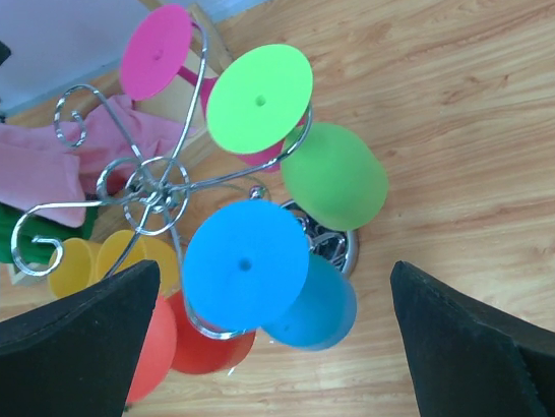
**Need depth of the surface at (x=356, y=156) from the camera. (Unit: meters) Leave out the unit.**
0.313

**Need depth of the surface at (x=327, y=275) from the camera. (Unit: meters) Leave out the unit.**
0.298

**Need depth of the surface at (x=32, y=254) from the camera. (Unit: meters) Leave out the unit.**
0.598

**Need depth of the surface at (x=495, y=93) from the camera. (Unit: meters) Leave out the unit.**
0.507

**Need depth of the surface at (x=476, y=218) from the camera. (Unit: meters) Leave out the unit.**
0.485

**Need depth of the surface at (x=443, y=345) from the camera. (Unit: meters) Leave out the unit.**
0.100

